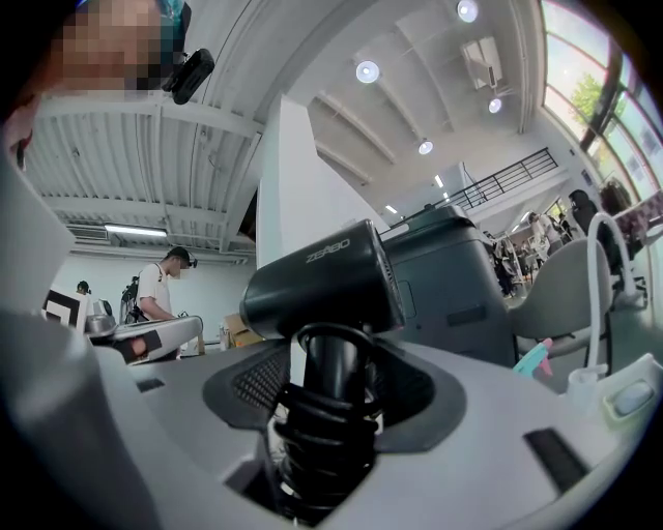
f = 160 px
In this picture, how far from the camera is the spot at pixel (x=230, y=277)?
3.44m
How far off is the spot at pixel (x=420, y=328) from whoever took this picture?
0.42m
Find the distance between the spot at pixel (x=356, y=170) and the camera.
5.13m
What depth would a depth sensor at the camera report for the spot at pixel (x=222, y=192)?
1.89m
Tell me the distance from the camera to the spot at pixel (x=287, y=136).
0.65m
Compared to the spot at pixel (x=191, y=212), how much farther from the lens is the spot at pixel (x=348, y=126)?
1.70m
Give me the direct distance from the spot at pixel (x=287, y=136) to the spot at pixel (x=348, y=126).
4.51m
